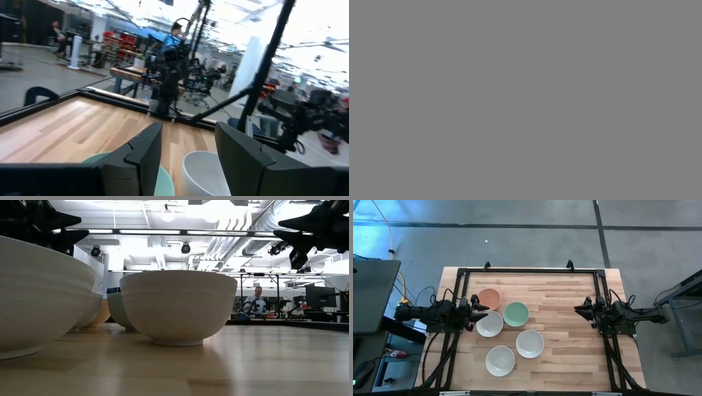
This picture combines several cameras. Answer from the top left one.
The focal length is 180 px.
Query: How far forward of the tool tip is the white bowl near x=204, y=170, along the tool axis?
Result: about 22.6 centimetres
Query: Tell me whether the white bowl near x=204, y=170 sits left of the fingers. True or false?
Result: false
